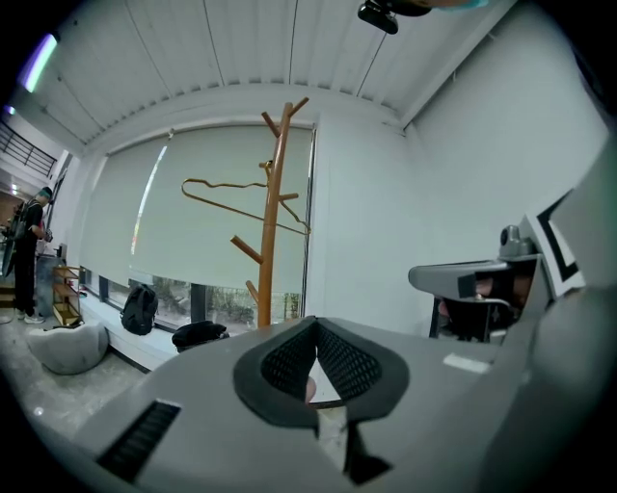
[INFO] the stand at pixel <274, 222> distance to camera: 36.7 cm
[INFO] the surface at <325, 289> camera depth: 92.5 cm
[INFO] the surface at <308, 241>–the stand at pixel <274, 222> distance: 79.8 cm
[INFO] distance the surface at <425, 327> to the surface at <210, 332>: 175.1 cm
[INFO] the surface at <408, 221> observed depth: 109.5 cm
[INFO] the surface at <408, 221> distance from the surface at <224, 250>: 154.0 cm
